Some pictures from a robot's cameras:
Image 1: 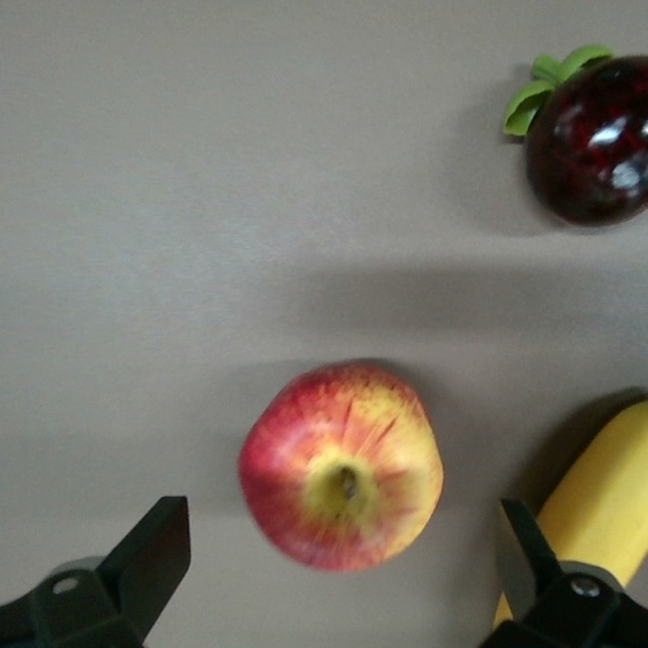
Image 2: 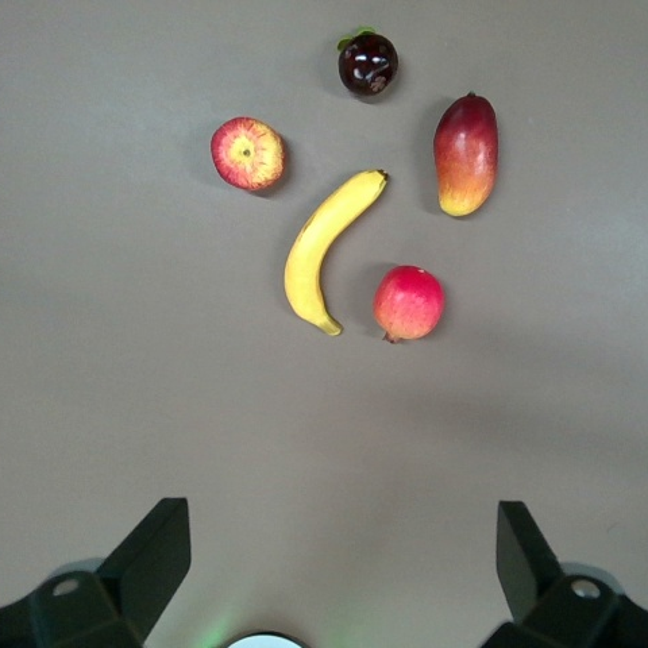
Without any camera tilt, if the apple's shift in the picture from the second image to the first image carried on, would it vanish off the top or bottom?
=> bottom
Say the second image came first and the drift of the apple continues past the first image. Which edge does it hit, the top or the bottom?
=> the bottom
